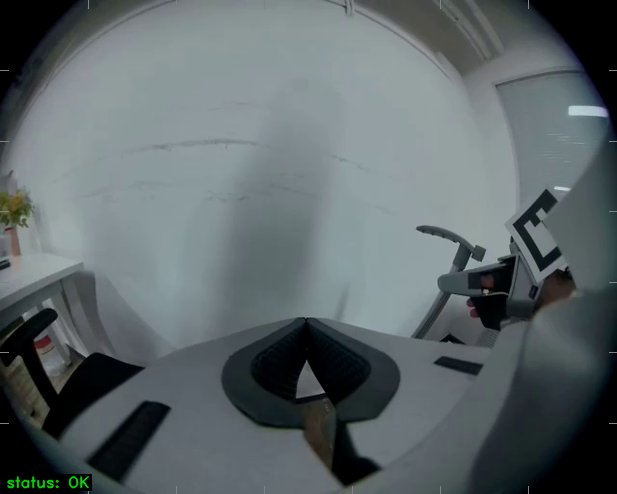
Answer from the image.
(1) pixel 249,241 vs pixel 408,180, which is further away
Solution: Pixel 408,180
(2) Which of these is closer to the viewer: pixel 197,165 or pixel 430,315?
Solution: Pixel 197,165
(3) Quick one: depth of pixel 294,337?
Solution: 8.7cm
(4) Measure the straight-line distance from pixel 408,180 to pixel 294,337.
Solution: 54.5cm
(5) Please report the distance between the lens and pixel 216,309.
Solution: 33.4cm
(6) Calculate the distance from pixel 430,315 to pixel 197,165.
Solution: 115.6cm
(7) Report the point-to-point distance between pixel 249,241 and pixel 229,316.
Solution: 22.1cm
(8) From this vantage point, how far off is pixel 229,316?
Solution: 34.7cm
